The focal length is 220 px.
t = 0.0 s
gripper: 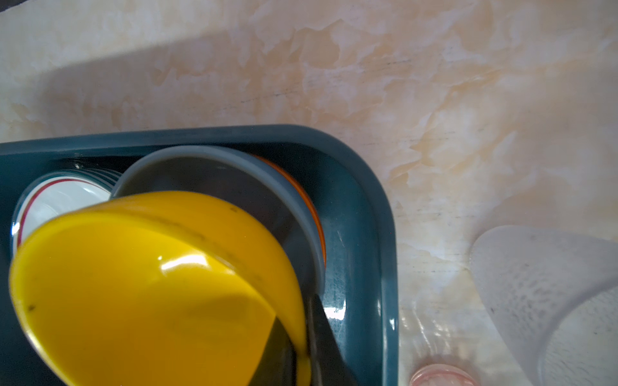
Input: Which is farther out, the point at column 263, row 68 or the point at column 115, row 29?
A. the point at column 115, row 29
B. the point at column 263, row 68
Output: A
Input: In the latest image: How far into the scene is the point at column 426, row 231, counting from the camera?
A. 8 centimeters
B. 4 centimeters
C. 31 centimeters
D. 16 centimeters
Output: D
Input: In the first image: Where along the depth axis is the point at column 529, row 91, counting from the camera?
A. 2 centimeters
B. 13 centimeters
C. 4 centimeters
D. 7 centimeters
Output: B
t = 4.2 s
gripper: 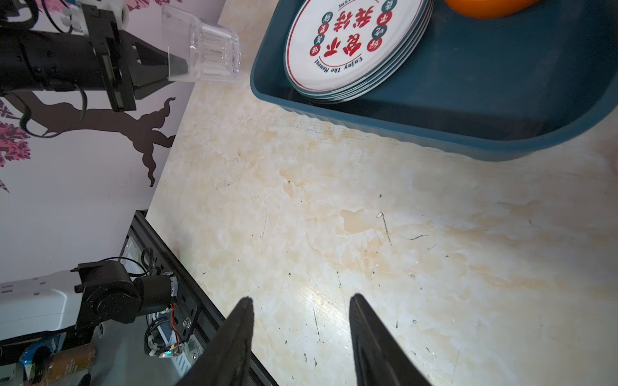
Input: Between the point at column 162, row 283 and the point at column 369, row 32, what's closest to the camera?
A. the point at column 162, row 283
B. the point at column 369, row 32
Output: B
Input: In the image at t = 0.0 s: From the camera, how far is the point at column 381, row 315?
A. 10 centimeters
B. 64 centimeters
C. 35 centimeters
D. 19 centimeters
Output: A
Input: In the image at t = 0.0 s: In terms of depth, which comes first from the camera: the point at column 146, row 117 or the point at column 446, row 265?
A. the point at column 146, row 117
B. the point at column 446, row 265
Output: B
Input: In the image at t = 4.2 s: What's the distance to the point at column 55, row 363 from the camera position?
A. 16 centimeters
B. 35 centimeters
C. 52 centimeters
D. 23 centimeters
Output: C
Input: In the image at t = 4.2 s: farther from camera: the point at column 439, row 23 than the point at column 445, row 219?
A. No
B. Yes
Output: B
